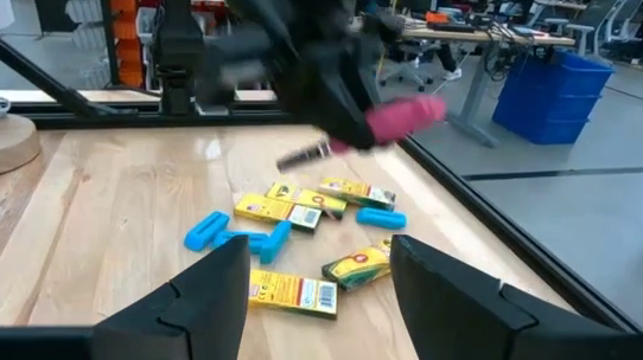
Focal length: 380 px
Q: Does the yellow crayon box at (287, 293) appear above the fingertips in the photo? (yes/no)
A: No.
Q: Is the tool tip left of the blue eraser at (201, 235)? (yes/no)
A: No
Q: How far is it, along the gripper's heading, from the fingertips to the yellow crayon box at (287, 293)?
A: About 19.1 cm.
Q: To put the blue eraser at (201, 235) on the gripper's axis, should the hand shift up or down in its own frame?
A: Go down.
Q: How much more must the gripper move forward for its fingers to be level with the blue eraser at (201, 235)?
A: Roughly 25.9 cm ahead of the tips.
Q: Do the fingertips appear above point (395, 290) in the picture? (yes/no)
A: Yes.
